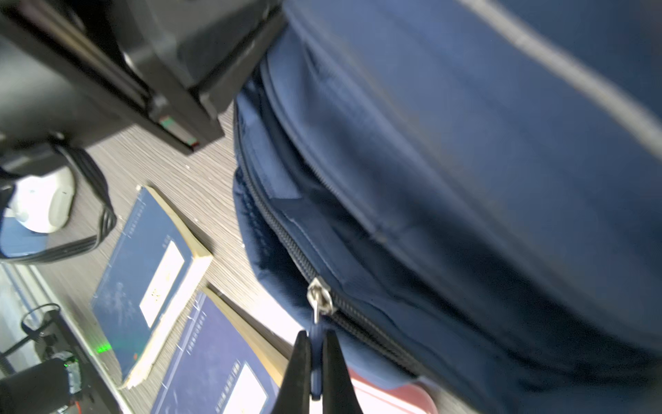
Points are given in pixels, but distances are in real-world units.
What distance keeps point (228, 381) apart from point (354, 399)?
0.209m

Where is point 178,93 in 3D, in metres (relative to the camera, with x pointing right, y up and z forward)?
(-0.053, 0.040, 0.086)

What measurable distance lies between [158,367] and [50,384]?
0.514 feet

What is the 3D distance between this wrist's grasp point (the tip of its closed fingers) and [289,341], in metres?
0.139

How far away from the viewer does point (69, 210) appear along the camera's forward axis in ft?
1.178

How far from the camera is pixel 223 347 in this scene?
223mm

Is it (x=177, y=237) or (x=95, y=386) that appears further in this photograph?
(x=95, y=386)

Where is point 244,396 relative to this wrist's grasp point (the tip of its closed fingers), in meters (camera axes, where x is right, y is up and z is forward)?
(-0.069, -0.105, 0.110)

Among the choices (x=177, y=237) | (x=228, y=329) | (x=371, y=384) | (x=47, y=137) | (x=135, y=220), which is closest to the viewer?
(x=47, y=137)

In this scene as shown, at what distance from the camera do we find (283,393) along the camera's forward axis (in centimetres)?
6.1

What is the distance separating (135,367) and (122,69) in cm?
32.0

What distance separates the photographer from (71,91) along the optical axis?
0.073 meters

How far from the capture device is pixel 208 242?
9.97 inches

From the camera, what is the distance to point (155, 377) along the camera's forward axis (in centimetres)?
27.8

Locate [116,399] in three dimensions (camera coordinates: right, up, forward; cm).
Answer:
(-26.8, -23.3, 30.2)

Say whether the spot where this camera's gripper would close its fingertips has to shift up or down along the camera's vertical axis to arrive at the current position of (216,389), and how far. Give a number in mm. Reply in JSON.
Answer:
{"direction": "down", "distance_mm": 112}

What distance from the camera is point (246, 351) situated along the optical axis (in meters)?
0.209

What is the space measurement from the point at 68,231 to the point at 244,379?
1.232 ft

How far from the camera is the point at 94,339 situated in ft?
1.078

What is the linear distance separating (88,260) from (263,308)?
307mm

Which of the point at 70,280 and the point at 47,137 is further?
the point at 70,280

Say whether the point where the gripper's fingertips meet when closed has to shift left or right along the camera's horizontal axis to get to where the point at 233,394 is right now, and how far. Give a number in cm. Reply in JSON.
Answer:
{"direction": "left", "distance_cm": 8.1}

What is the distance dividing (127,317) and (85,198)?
18.9 cm

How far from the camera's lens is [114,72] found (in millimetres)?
70

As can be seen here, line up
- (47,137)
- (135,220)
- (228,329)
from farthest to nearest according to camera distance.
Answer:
(135,220)
(228,329)
(47,137)

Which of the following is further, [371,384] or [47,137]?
[371,384]

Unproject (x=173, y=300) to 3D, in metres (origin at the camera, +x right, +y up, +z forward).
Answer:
(-0.156, -0.091, 0.245)
